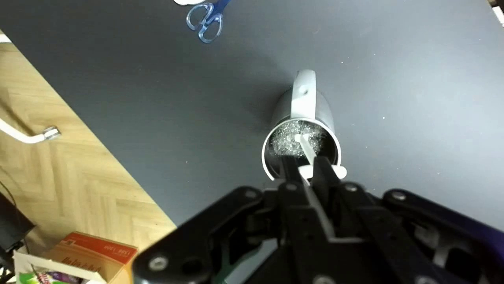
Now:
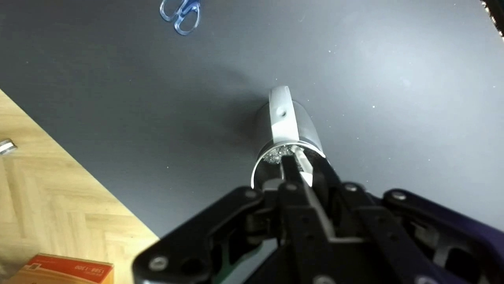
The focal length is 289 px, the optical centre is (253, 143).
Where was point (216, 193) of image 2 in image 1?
[230, 189]
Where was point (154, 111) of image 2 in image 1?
[178, 111]
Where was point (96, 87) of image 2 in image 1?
[129, 87]
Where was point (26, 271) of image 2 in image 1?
[62, 246]
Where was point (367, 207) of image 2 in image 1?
on the gripper
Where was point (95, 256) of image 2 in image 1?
[123, 239]
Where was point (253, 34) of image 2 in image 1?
[271, 43]
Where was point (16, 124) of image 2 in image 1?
[61, 112]
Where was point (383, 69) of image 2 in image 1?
[396, 81]
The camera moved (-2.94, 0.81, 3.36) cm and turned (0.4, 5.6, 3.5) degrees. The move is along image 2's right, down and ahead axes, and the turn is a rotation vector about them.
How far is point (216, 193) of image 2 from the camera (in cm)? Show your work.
Match in image 1: (230, 189)
Lens distortion: small
Corrected for the turn = (230, 189) rotated by (-0.4, -5.6, -3.5) degrees = (204, 194)
Parallax in x = 204 - 216 = -12 px
Pixels from centre = 204 - 253 = -49 px
Depth = (focal length * move right - pixels from centre * move ahead) / parallax = (289 * (-2.94) - (-49) * 3.36) / (-12) = (-849.66 - (-164.64)) / (-12) = -685.02 / (-12) = 57.1 cm
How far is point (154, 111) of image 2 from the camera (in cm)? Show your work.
Match in image 1: (178, 111)
Lens distortion: small
Corrected for the turn = (178, 111) rotated by (-0.4, -5.6, -3.5) degrees = (145, 118)
Parallax in x = 145 - 154 = -9 px, too small to triangulate
Depth ≈ 51.6 cm
